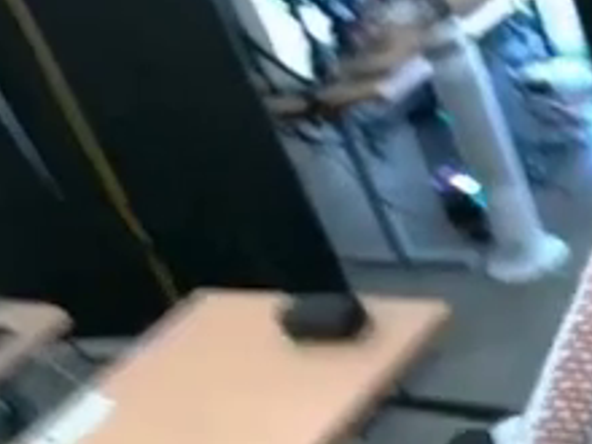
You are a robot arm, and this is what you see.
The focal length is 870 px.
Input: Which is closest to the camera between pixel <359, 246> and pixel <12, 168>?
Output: pixel <12, 168>
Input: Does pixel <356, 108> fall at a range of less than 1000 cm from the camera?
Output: yep
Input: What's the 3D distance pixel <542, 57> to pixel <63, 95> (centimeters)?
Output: 245 cm
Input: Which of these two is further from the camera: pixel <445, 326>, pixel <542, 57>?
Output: pixel <542, 57>
